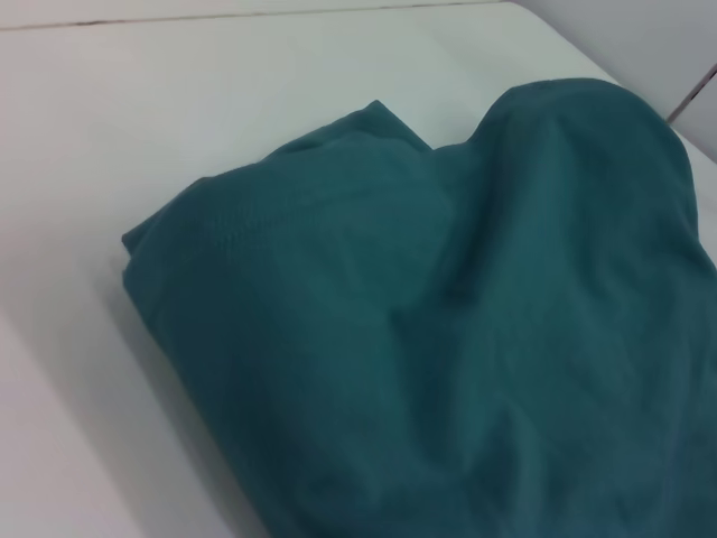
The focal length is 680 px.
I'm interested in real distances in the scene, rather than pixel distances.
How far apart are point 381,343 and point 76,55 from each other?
0.674 ft

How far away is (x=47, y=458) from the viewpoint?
19.2 centimetres

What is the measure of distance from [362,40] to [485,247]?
24.5 centimetres

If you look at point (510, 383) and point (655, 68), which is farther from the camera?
point (655, 68)

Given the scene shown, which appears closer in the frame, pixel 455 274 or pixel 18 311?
pixel 18 311

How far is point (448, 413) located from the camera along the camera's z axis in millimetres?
224

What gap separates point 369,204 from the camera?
24.4 cm

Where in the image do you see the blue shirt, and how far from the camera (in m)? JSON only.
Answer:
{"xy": [469, 336], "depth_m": 0.241}

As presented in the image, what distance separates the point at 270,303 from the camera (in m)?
0.202

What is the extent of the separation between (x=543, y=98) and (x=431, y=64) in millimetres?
163

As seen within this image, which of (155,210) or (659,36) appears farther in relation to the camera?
(659,36)

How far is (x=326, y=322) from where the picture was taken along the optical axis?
8.21 inches

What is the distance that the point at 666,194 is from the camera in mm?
326

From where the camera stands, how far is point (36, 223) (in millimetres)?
244

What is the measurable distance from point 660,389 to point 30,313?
24.1 cm

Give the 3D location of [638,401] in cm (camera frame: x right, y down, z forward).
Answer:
(11.4, 5.1, 27.4)

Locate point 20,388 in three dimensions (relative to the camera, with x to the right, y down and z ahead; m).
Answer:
(-0.097, 0.034, 0.202)

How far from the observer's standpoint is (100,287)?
238mm
